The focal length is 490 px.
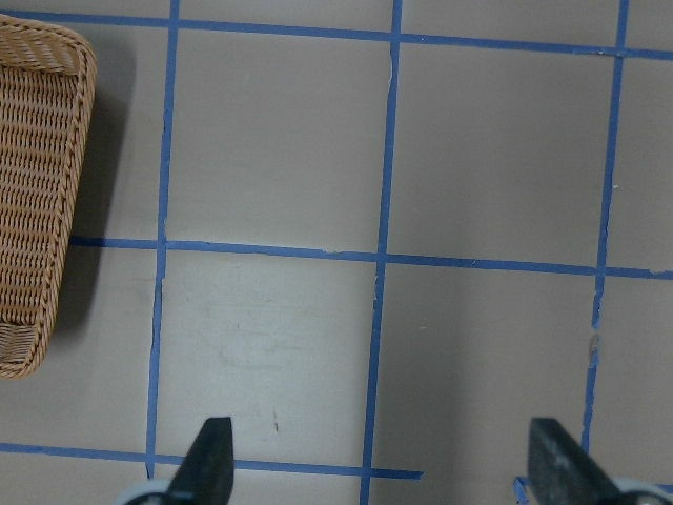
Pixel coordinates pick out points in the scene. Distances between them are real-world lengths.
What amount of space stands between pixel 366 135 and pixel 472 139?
0.116m

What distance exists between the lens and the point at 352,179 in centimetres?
53.3

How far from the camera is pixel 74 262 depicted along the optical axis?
1.759 ft

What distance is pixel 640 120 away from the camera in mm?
529

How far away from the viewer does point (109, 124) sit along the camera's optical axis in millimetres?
532

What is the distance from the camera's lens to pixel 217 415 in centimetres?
54.1

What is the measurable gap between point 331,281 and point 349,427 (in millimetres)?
164

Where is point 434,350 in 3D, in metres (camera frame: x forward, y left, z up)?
(0.538, -0.104, -0.110)

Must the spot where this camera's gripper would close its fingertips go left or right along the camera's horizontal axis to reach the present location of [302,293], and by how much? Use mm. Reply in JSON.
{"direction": "left", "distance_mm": 55}

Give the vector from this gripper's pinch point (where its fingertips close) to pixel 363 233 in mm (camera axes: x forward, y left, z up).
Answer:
(374, -13, 79)

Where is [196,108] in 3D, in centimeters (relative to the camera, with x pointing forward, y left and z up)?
(53.1, 15.8, 15.6)

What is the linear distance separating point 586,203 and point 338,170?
0.274 meters

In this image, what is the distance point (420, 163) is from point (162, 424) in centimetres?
40.6

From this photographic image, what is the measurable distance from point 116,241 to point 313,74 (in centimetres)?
28.4

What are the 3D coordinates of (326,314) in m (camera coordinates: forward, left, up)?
(0.538, 0.016, -0.069)

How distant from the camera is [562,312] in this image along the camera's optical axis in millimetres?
536

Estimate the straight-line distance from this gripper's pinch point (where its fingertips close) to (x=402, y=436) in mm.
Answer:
412

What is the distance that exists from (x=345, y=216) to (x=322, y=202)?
0.097 ft

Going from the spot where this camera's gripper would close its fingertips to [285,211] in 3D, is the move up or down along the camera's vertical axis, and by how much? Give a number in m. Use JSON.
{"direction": "up", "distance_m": 0.102}

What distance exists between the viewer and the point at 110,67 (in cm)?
53.0

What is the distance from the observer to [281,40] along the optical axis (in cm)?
52.9

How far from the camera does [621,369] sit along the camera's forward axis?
53.8 centimetres
